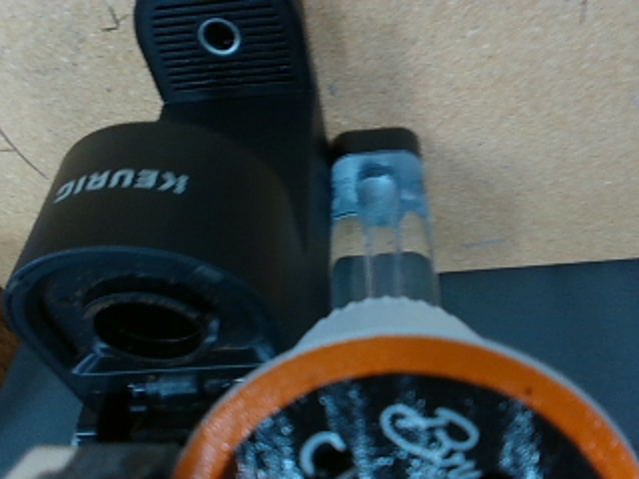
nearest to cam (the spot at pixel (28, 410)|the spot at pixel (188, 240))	The spot at pixel (188, 240).
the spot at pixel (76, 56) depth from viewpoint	48.1 centimeters.
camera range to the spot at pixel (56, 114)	52.4 centimeters.
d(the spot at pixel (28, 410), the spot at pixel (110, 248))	51.7 centimeters.
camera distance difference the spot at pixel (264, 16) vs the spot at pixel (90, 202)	17.3 centimeters.
